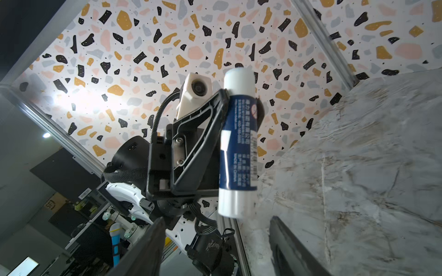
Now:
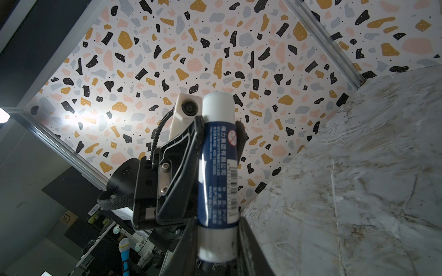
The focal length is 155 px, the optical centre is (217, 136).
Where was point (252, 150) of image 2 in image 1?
hidden
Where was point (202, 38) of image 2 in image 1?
[204, 26]
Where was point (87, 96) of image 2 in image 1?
[82, 77]
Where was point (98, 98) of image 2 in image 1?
[93, 79]
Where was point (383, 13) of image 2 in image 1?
[381, 16]
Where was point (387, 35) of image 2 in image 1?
[382, 38]
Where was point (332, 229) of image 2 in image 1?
[319, 215]
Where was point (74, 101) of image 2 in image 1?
[67, 80]
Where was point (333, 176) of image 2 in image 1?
[323, 169]
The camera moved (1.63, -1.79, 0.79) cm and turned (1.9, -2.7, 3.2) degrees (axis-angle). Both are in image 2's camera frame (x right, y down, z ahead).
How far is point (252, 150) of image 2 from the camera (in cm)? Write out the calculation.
Match in image 1: hidden, so can't triangulate
Estimated depth ≈ 69.2 cm
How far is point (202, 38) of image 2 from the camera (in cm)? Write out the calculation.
Match in image 1: (204, 26)
Lens distortion: small, but non-square pixels can throw off triangulation
Estimated depth ≈ 63.5 cm
